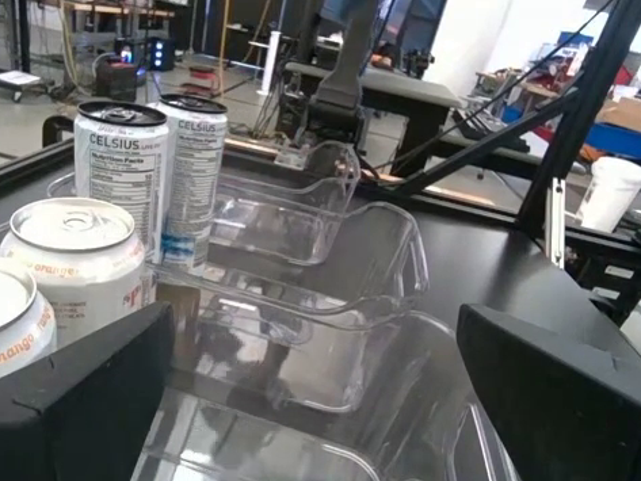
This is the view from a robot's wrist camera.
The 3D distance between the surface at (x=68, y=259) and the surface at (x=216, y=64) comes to 4.456 m.
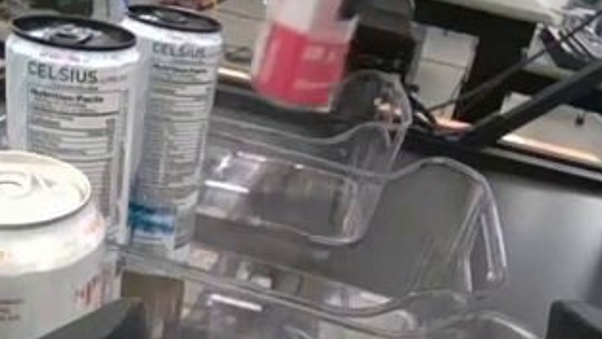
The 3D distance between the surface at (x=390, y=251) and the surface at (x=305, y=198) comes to 0.088 m.
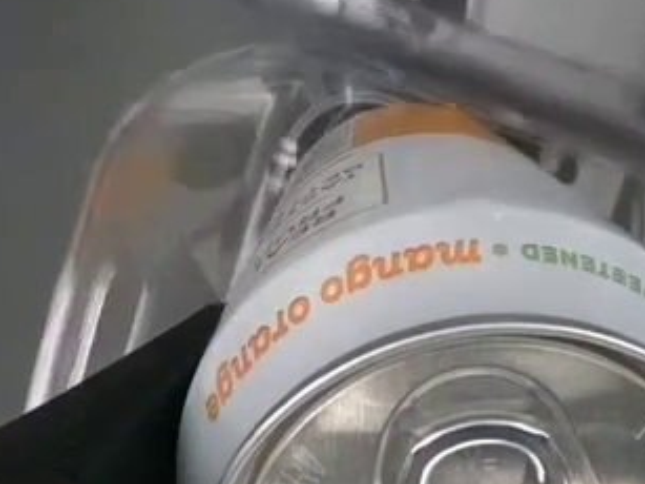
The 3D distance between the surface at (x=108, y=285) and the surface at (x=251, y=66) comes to 0.083 m.
